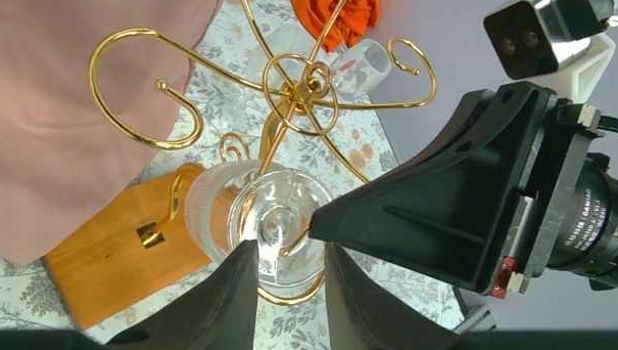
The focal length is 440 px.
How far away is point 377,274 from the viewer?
715 millimetres

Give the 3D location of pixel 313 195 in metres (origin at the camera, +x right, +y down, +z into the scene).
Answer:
(0.002, 0.010, 0.215)

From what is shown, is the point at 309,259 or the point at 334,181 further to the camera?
the point at 334,181

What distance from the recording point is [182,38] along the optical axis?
38.4 centimetres

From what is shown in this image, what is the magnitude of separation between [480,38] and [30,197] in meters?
0.739

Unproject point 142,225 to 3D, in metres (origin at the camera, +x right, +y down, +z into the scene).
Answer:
(-0.188, 0.057, 0.487)

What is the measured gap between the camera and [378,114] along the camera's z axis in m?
0.895

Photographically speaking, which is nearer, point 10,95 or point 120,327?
point 10,95

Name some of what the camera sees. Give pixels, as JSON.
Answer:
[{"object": "glass", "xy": [268, 213]}]

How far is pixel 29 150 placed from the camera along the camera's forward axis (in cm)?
42.2

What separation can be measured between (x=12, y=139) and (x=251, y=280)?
0.398 metres

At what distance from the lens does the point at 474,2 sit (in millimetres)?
795

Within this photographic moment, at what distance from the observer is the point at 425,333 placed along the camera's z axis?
7.3 cm

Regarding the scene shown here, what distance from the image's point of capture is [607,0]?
0.678ft

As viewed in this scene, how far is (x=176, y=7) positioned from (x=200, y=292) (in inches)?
12.38

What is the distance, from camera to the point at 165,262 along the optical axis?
1.601 ft

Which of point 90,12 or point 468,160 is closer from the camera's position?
point 468,160

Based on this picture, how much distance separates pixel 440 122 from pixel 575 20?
26.50 inches
